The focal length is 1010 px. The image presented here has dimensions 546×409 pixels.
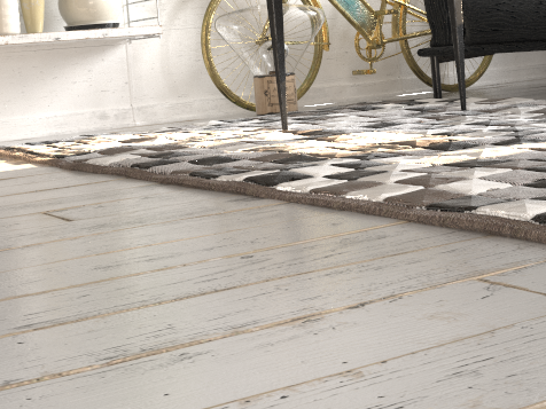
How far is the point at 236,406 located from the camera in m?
0.78

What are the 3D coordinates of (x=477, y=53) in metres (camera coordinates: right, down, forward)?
(0.80, -0.59, 4.02)

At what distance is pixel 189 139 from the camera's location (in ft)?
9.86

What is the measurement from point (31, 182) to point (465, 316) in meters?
1.54

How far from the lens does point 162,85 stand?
4.15 m

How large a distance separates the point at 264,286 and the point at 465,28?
3.10 metres

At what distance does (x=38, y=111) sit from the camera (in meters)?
3.87

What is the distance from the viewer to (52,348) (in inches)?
37.8

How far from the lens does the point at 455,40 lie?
329cm

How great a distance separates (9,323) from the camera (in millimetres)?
1062

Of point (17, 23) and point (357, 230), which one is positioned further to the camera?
point (17, 23)

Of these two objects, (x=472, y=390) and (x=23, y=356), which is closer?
(x=472, y=390)

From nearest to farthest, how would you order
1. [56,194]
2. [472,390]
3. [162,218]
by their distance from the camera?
[472,390]
[162,218]
[56,194]

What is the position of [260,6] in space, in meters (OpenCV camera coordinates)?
(-0.04, -0.75, 3.82)

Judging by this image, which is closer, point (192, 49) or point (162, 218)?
point (162, 218)

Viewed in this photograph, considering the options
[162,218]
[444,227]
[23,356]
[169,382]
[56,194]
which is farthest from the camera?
[56,194]

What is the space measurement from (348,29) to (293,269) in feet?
11.6

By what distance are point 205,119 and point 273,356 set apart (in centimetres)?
329

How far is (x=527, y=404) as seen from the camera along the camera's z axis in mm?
743

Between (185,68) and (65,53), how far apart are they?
0.54m

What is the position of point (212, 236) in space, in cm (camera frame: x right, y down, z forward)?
(-9, 5, 148)

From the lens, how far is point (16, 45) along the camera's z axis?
12.0ft

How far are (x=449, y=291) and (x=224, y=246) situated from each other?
398mm
